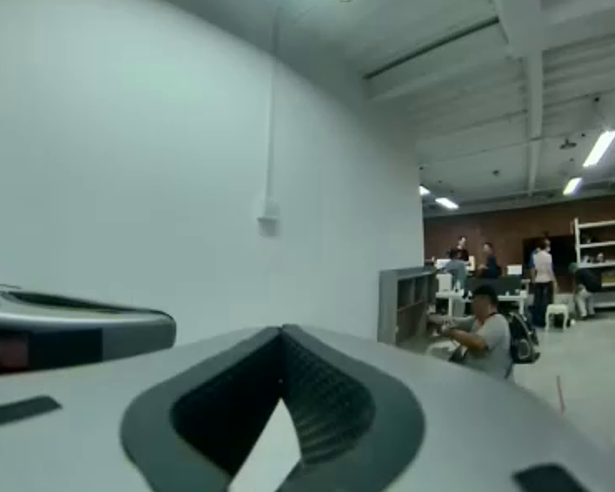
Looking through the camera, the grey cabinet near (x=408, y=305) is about 6.2 ft away.
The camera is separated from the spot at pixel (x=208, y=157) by 2.9 ft.
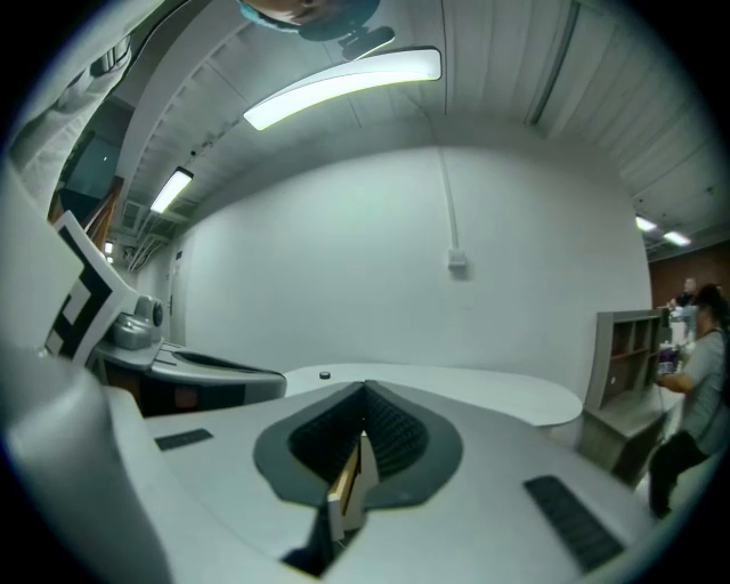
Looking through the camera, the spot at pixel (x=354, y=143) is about 3.6 ft away.
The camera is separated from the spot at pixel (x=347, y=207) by 3.5 ft.
